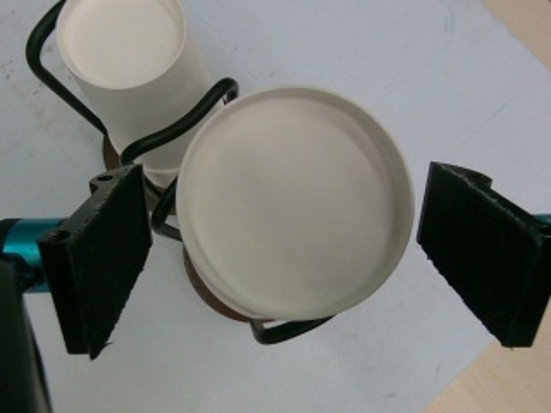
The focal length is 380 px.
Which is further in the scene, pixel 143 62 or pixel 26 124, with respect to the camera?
pixel 26 124

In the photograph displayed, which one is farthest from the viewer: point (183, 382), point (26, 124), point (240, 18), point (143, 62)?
point (240, 18)

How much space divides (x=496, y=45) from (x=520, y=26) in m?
0.037

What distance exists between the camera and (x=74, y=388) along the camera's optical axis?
10.15 inches

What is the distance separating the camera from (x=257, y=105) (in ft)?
0.339

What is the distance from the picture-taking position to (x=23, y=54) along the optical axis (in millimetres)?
297

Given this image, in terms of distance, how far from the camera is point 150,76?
0.483ft

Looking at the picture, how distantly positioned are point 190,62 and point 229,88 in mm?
24

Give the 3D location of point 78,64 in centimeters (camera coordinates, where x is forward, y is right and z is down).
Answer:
(14.6, -8.0, -5.7)

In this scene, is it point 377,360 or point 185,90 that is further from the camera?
point 377,360

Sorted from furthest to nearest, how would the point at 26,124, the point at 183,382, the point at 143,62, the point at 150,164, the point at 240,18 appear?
the point at 240,18, the point at 26,124, the point at 183,382, the point at 150,164, the point at 143,62

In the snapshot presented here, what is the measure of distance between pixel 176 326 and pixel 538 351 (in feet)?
0.888

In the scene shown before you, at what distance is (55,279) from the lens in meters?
0.068

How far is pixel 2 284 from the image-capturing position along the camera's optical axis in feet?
0.200

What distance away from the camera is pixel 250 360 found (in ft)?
0.890

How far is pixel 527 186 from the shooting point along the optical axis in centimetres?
31.1

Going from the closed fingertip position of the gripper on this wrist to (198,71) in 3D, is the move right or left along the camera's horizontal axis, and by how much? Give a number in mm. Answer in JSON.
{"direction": "left", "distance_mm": 39}

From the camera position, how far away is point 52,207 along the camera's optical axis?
0.912 feet

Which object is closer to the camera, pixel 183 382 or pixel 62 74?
pixel 183 382

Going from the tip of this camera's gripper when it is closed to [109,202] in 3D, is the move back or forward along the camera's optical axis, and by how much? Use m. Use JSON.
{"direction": "back", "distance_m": 0.030}

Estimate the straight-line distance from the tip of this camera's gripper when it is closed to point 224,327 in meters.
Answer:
0.185

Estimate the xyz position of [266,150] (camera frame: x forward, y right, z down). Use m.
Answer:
(0.106, -0.003, -0.016)

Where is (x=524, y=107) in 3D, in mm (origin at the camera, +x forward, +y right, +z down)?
(323, 208, -83)

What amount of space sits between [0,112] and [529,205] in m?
0.431

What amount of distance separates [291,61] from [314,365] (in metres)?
0.242

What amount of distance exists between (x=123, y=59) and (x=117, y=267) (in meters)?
0.101

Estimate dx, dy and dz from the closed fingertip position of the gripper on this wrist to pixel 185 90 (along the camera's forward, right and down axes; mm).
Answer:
(55, -43, -59)
